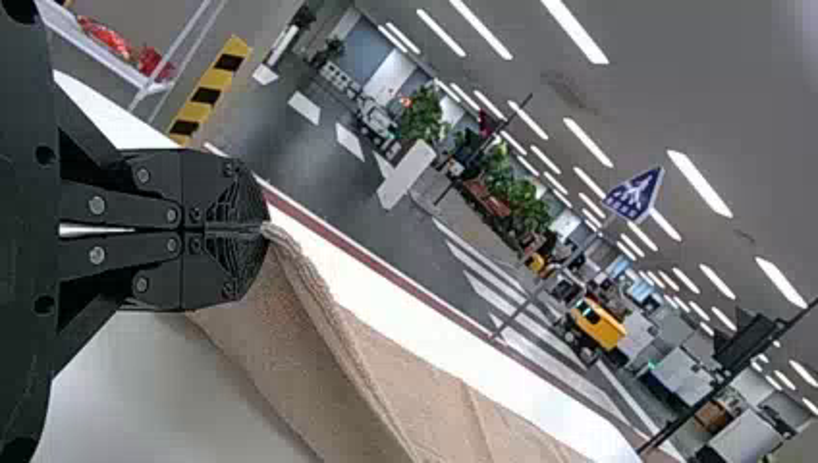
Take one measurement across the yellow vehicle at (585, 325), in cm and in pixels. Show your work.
Real size ≈ 75.2 cm
Opposite edges: (570, 311), (610, 350)
Size in pixels = √((610 − 570)² + (350 − 311)²) = 56 px
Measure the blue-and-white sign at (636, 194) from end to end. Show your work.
Real size ≈ 46.7 cm
Opposite edges: (618, 213), (663, 168)
Size in pixels = √((663 − 618)² + (213 − 168)²) = 64 px
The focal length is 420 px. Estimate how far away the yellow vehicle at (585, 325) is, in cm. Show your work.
Depth = focal length × real size ÷ size in pixels = 420 × 75.2 ÷ 56 = 564.0 cm
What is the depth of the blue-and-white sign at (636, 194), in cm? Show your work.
Depth = focal length × real size ÷ size in pixels = 420 × 46.7 ÷ 64 = 306.5 cm
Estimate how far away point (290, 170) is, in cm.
372.5
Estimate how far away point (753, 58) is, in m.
2.628
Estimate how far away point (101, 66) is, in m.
1.773
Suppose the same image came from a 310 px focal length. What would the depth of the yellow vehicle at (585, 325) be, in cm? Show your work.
Depth = focal length × real size ÷ size in pixels = 310 × 75.2 ÷ 56 = 416.3 cm
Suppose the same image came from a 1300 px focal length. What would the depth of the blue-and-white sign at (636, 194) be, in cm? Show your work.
Depth = focal length × real size ÷ size in pixels = 1300 × 46.7 ÷ 64 = 948.6 cm
